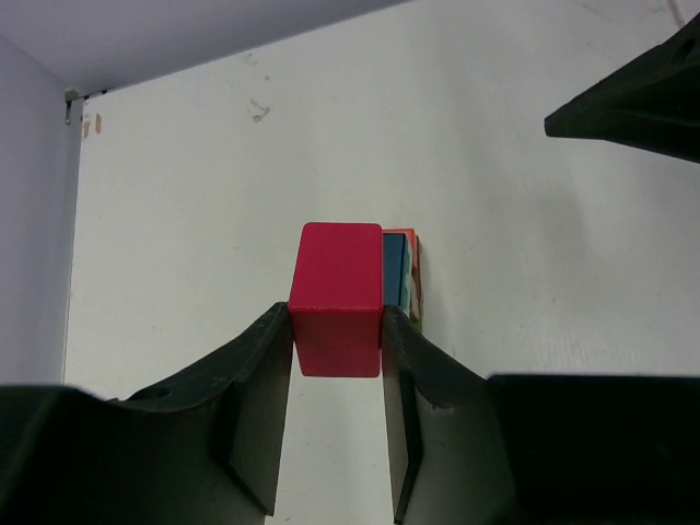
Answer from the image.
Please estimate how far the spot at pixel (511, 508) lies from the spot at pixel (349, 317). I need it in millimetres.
111 mm
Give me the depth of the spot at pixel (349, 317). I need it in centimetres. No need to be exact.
15 cm
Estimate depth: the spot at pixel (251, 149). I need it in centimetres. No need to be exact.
50 cm
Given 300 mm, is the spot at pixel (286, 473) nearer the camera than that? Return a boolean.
false
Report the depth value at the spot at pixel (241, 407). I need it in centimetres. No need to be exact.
8 cm
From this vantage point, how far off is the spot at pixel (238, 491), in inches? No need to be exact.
3 in
